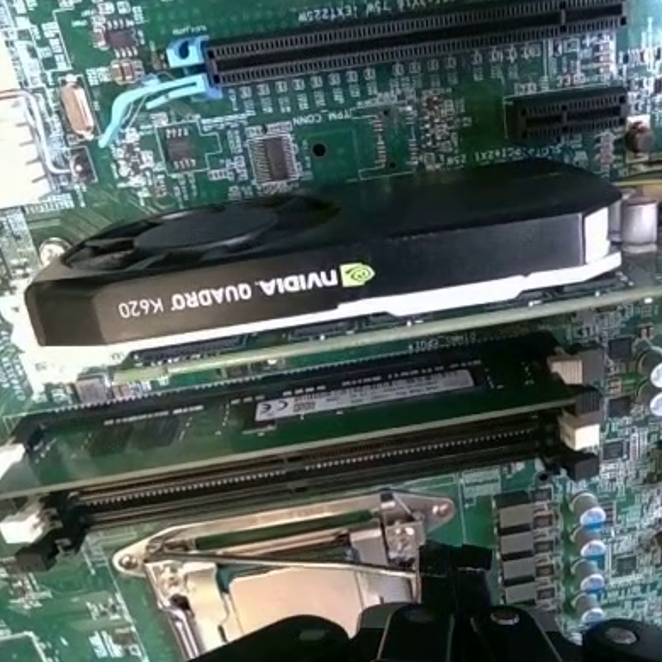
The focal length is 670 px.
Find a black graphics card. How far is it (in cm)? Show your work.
Location: (438, 240)
Endpoints: (26, 301), (608, 215)
Size in the image = √((608 - 26)² + (301 - 215)²) = 588 px
Physical size ≈ 8.7 cm
Depth = focal length · physical size / size in the image = 670 · 8.7 / 588 = 9.9 cm
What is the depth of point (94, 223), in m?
0.158
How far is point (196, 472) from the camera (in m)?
0.185
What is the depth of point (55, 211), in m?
0.156
